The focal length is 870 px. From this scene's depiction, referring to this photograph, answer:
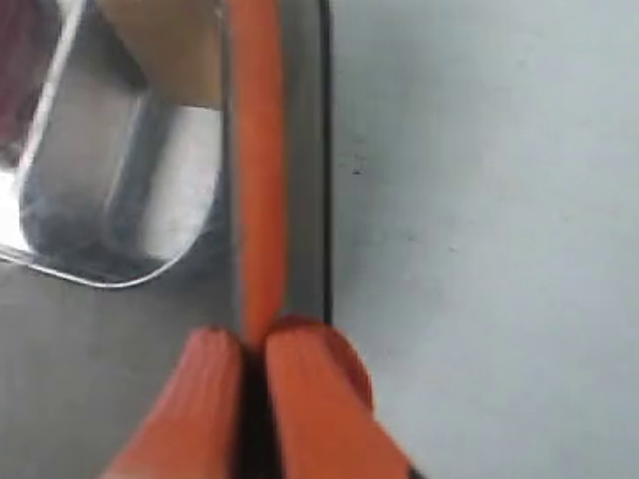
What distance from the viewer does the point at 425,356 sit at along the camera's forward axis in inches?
12.41

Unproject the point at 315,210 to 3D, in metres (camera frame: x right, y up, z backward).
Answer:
(-0.001, 0.011, -0.340)

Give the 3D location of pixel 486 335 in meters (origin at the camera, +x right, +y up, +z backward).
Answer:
(0.057, -0.033, -0.310)

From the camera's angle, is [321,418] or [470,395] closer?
[321,418]

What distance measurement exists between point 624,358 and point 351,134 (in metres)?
0.123

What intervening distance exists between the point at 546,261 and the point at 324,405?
22.7 cm

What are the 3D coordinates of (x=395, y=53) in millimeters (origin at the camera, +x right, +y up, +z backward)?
(30, 73, -338)

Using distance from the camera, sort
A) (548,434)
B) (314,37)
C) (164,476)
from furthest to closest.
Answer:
(314,37), (548,434), (164,476)

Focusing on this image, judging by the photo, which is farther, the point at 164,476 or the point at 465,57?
the point at 465,57

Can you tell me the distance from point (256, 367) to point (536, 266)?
219mm

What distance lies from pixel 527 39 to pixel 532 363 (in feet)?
0.383

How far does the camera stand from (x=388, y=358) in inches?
12.57

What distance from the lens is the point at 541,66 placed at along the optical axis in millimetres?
320

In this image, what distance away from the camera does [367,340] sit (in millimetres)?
323

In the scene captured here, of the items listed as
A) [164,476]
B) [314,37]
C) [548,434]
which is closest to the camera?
[164,476]

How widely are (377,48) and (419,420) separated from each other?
14.1cm

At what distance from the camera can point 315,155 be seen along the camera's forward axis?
1.126 ft

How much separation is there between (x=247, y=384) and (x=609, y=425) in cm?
22.0

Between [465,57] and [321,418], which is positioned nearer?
[321,418]

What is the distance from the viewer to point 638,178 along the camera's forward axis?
0.996 feet

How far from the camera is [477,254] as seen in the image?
1.035ft

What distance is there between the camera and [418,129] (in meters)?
0.330

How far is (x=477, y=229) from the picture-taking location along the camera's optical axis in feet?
1.040
